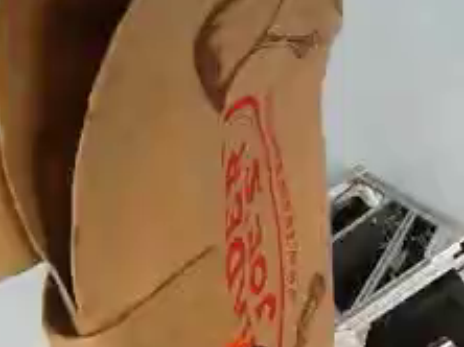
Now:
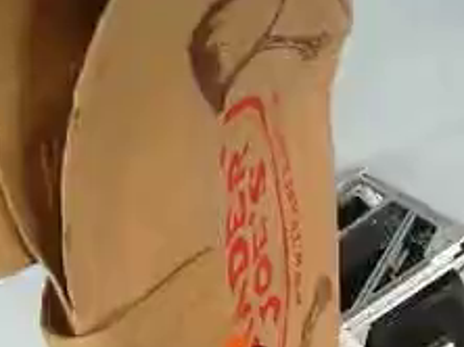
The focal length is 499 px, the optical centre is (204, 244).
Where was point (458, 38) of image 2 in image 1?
out of view
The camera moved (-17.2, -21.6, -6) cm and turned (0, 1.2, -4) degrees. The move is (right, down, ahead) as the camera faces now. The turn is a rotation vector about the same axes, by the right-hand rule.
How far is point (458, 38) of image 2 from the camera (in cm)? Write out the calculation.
In image 1: out of view, so can't triangulate
Depth by eye ≈ 100.1 cm
